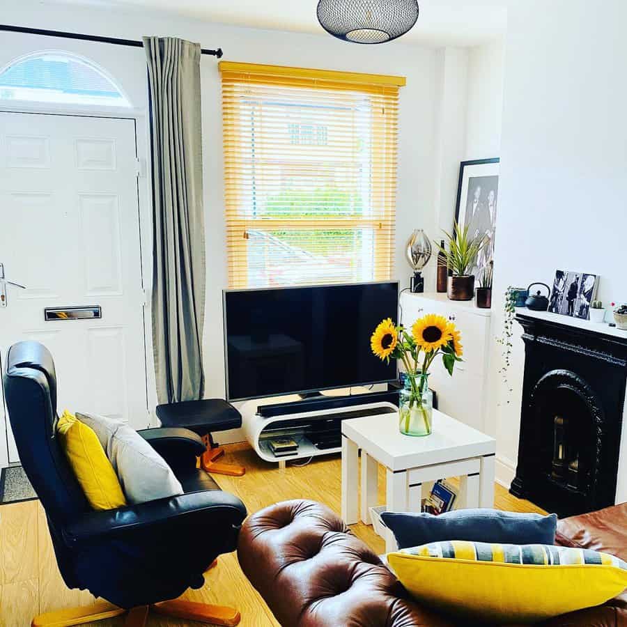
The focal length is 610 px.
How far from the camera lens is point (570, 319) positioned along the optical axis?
2.88 meters

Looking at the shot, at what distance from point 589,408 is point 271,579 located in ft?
6.32

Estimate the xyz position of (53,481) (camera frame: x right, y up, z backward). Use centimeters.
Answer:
(-81, -52, -190)

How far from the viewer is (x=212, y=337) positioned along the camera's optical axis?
3986 mm

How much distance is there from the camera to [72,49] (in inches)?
136

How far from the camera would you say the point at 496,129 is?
159 inches

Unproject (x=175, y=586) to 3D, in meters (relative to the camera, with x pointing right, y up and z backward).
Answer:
(-0.48, -0.94, -2.10)

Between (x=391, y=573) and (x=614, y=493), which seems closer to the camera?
(x=391, y=573)

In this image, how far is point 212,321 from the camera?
3.97m

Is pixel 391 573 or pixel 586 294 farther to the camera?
pixel 586 294

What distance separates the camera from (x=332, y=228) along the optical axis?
4.20 meters

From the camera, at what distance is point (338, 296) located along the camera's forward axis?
381 cm

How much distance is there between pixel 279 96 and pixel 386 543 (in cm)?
280

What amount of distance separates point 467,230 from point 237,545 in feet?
9.89

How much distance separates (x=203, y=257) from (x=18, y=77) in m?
1.43

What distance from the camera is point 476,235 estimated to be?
416 cm

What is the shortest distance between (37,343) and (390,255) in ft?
8.71

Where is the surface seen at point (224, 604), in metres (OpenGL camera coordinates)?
(-0.35, -1.16, -2.42)

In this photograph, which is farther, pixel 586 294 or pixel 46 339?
pixel 46 339

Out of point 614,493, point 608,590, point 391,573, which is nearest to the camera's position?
point 608,590

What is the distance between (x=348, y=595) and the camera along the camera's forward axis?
1.33 metres

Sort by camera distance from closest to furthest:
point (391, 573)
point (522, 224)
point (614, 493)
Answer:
point (391, 573) → point (614, 493) → point (522, 224)

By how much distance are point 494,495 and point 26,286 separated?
115 inches
